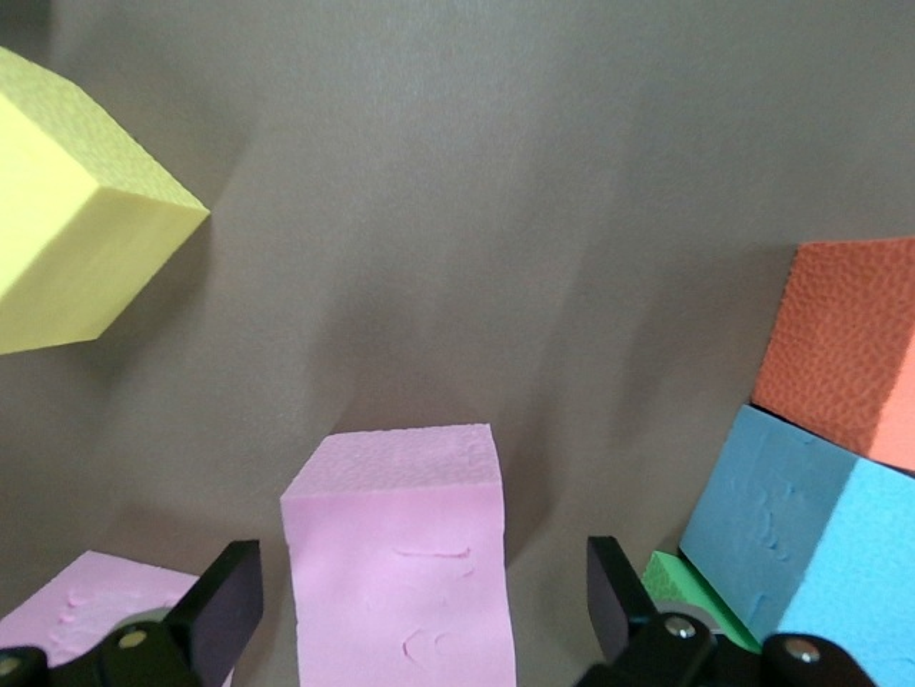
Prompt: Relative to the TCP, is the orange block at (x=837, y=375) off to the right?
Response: Yes

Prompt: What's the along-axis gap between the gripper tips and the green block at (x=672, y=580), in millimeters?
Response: It's 24 mm.

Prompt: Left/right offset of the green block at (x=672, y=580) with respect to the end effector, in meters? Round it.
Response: I'd say 0.08 m right.

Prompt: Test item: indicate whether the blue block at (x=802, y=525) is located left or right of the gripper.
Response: Confirmed: right.

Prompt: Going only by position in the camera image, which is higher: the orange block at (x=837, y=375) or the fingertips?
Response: The orange block at (x=837, y=375) is higher in the camera image.

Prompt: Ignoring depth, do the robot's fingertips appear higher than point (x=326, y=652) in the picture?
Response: Yes.

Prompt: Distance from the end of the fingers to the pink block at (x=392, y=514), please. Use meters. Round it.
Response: Estimated at 0.03 m.

